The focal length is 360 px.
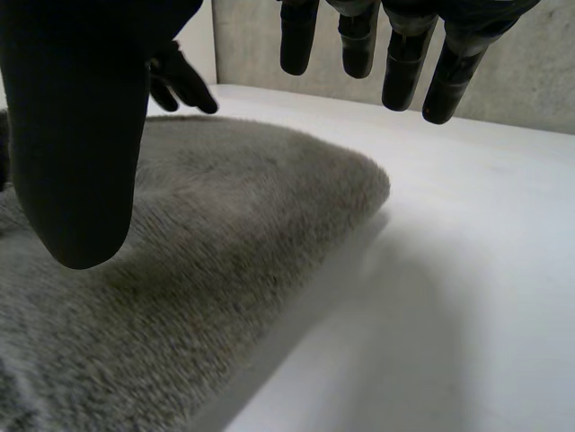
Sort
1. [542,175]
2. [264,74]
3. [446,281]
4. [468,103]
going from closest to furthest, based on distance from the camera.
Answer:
[446,281], [542,175], [468,103], [264,74]

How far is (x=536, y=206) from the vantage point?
0.324m

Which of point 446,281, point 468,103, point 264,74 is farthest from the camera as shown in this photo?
point 264,74

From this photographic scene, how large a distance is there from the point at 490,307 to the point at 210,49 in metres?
0.837

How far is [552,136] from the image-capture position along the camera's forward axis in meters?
0.503

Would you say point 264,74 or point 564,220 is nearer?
point 564,220

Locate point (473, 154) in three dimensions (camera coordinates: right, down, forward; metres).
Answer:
(0.236, -0.073, 0.437)

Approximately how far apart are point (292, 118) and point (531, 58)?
1.183 feet

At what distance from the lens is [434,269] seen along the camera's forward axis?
249 millimetres

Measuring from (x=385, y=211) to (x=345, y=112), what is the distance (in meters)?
0.357

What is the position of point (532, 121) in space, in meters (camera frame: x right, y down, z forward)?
(0.380, -0.141, 0.538)

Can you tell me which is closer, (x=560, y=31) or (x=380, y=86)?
(x=560, y=31)

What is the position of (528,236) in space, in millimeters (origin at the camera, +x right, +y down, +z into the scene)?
(198, 19, 284)

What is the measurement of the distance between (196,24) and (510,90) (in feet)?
2.147

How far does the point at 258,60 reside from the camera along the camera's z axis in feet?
2.670

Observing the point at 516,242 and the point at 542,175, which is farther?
the point at 542,175

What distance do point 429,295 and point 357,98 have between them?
54.8 cm

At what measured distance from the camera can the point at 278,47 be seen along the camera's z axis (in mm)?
768

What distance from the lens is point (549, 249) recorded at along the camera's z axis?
269 millimetres

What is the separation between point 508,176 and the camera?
1.240ft

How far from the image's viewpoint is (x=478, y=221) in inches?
11.77

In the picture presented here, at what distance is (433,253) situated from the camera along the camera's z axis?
0.264 m

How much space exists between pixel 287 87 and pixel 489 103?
0.406 m
